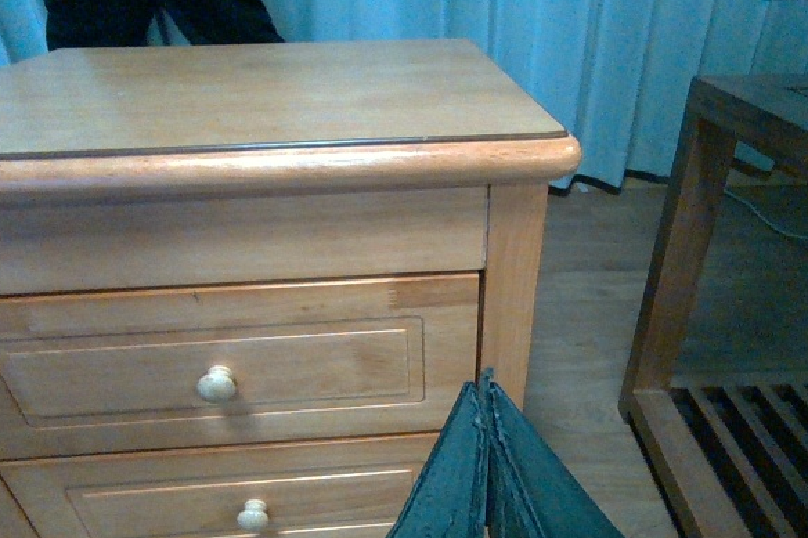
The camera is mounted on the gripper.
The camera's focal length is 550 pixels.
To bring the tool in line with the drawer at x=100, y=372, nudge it left.
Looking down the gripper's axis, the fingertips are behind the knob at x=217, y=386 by 21.1 cm.
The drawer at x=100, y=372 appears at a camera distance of 38.2 cm.
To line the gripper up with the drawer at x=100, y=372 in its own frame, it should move 23.4 cm to the left and 18.2 cm down.
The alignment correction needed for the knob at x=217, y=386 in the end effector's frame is 14.9 cm to the left and 18.7 cm down.
